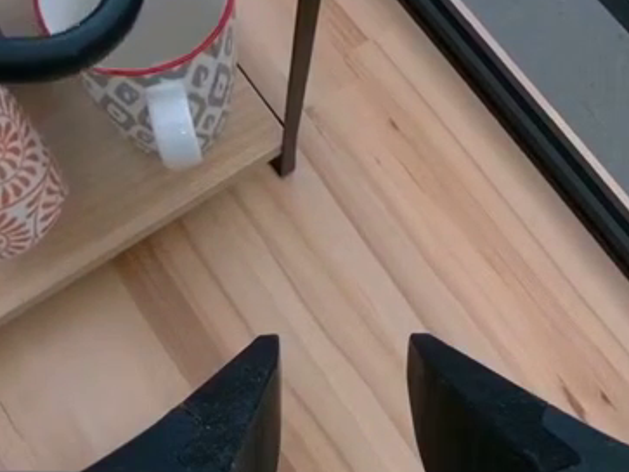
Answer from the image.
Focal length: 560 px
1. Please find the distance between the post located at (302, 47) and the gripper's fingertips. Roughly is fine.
7 in.
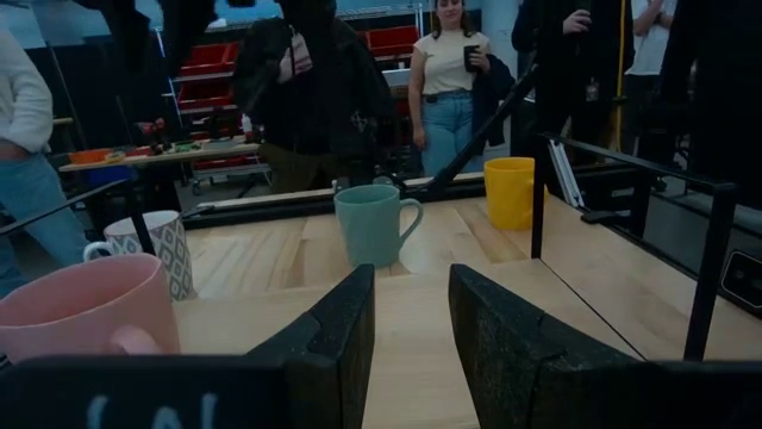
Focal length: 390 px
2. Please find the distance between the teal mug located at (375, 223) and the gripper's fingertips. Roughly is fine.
16 in.
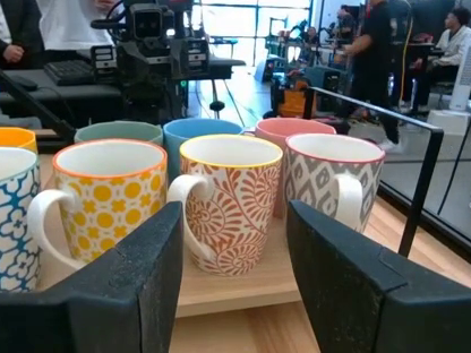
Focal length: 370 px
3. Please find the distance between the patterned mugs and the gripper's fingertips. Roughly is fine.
7 in.
